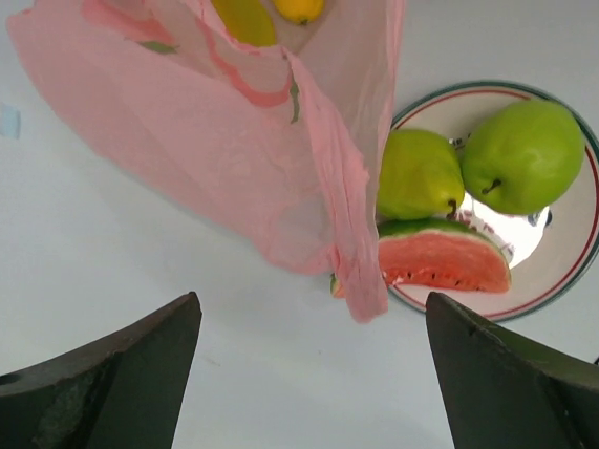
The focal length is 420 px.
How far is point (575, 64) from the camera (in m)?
0.323
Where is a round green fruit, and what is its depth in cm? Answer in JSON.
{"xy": [523, 154], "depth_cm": 27.7}
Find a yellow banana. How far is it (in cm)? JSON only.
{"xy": [297, 16], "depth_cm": 33.8}
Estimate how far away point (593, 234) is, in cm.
32.9
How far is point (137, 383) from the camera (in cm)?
10.1
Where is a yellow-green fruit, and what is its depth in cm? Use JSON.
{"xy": [421, 186], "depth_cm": 28.8}
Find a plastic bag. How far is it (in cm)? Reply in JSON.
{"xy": [262, 139], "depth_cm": 23.1}
